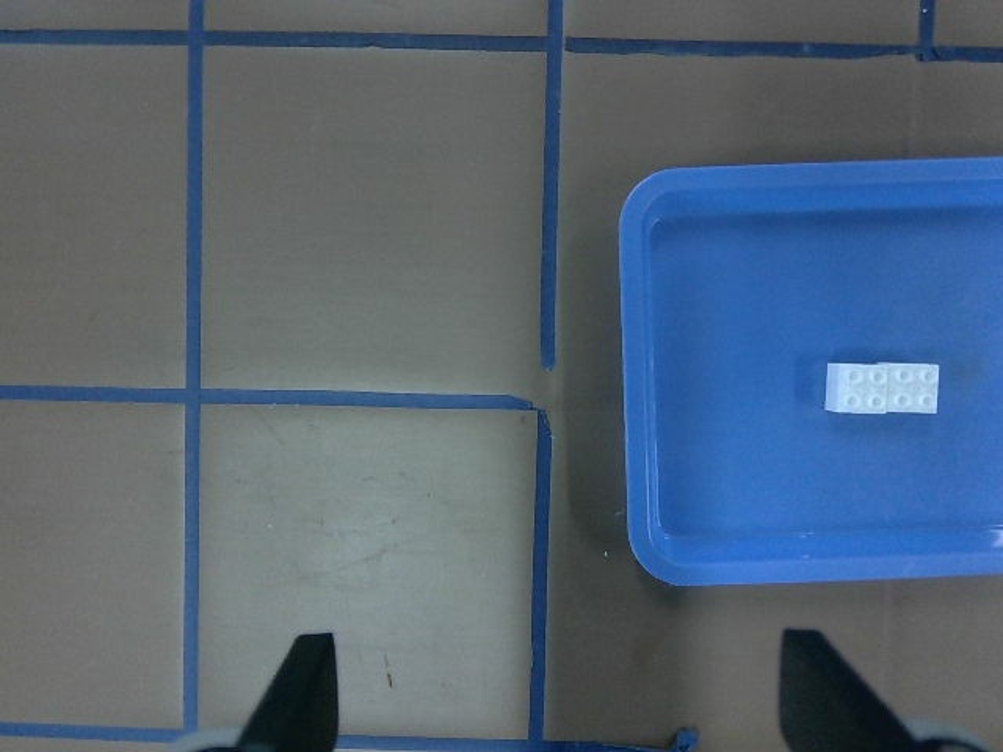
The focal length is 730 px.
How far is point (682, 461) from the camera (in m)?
0.494
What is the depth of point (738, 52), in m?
0.483
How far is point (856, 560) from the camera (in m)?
0.469
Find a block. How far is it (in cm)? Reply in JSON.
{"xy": [914, 383], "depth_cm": 47.1}
